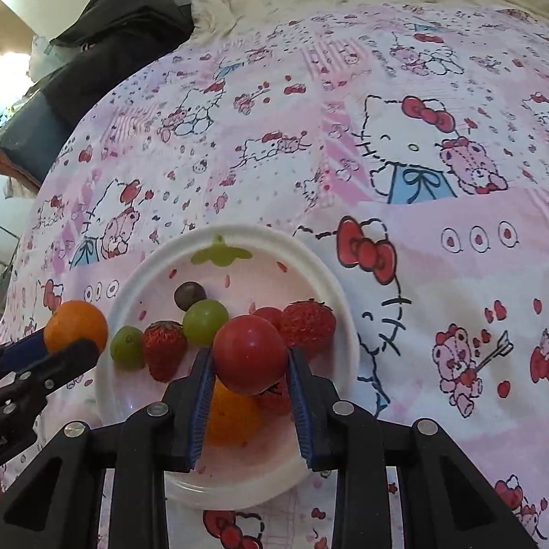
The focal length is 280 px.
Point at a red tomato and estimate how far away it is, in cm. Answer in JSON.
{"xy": [250, 353], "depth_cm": 10.6}
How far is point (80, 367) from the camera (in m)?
0.133
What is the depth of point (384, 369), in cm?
14.4
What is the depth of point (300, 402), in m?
0.082
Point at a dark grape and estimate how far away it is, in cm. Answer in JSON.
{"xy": [188, 295], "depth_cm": 20.9}
